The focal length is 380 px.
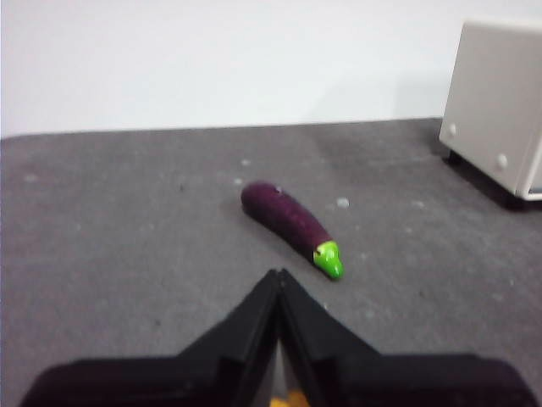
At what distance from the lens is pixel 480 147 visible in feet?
1.640

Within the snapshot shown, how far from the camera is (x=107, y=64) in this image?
0.665 m

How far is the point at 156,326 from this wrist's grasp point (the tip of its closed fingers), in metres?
0.213

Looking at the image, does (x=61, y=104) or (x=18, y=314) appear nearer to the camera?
(x=18, y=314)

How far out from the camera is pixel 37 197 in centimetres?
48.8

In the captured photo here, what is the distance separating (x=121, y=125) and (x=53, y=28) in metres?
0.183

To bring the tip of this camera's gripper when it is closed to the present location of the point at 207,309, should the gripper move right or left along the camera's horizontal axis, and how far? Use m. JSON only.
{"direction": "left", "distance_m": 0.058}

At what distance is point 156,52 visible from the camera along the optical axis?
66.7 centimetres

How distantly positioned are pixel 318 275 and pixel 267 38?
49.1cm

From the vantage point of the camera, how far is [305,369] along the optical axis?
0.078 metres

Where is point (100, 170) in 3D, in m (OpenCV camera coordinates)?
(-0.257, -0.049, 0.562)

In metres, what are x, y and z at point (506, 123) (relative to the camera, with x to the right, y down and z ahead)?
(0.265, -0.094, 0.447)

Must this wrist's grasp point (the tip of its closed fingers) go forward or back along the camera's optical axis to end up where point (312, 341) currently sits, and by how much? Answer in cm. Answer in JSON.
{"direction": "back", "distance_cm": 4.0}

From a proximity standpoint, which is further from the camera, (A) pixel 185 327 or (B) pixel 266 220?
(B) pixel 266 220

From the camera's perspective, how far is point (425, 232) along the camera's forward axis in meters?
0.420

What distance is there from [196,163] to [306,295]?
50.7 centimetres

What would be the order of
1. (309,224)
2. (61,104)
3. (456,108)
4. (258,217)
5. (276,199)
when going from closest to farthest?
1. (309,224)
2. (276,199)
3. (258,217)
4. (456,108)
5. (61,104)

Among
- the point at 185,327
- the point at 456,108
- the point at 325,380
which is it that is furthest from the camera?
the point at 456,108

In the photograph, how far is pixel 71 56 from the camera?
650 mm

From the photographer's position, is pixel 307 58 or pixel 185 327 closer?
pixel 185 327

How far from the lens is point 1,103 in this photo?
668 mm

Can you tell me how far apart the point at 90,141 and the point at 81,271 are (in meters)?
0.387

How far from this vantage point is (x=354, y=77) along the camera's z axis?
29.25 inches

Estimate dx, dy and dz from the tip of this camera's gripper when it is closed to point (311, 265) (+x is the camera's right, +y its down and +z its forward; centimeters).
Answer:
(3.1, 2.9, 24.5)

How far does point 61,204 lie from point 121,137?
0.252 metres

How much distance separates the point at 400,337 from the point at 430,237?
6.02 inches

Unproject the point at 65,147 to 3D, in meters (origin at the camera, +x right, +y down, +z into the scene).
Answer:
(-0.355, -0.096, 0.648)
